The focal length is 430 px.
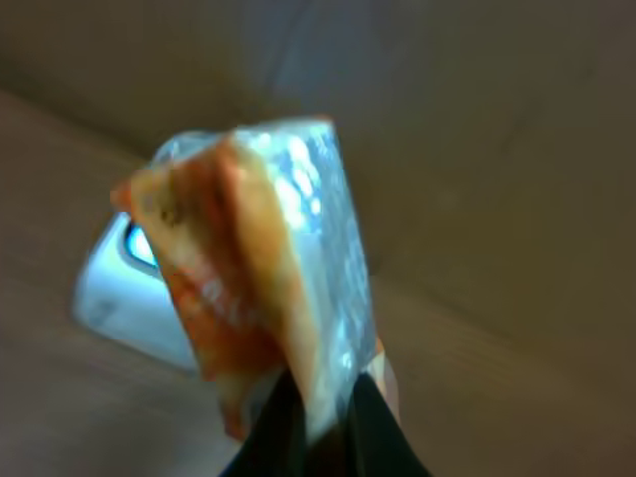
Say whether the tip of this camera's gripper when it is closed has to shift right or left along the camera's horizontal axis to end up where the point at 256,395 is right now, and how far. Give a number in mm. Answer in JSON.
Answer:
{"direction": "left", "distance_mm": 17}

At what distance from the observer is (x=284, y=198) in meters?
0.074

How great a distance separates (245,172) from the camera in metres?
0.071

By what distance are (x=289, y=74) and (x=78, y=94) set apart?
0.183 meters

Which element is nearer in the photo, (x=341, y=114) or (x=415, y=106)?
(x=415, y=106)

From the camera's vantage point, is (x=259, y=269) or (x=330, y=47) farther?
(x=330, y=47)

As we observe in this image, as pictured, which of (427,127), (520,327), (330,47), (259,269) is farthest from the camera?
(520,327)

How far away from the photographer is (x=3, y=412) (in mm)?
245

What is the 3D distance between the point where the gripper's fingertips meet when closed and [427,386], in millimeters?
283

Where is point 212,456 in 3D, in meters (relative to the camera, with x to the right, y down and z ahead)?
(-0.065, 0.136, 0.270)

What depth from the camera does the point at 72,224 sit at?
312 mm

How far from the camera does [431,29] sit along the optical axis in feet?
0.752

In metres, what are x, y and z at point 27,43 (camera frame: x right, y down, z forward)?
(-0.212, -0.143, 0.322)

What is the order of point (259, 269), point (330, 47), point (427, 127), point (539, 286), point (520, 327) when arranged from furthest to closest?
1. point (520, 327)
2. point (539, 286)
3. point (427, 127)
4. point (330, 47)
5. point (259, 269)

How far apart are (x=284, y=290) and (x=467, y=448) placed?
327mm

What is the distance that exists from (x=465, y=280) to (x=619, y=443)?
0.222 meters

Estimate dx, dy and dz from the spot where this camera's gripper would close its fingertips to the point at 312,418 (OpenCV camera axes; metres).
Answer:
(-0.006, -0.002, -0.017)

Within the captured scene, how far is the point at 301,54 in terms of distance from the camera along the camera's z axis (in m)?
0.264

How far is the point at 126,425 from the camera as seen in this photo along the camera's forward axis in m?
0.262

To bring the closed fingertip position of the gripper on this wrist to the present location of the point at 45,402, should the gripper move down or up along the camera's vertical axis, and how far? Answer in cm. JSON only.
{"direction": "down", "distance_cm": 6.0}

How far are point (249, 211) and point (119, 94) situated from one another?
31.5 cm

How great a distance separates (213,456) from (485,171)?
0.256 meters

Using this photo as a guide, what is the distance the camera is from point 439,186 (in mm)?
310

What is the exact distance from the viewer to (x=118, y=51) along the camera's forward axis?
0.304 meters

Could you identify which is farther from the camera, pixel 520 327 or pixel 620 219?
pixel 520 327

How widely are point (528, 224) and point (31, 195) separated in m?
0.359

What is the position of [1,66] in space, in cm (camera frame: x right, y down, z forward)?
(-24.5, -13.4, 34.4)
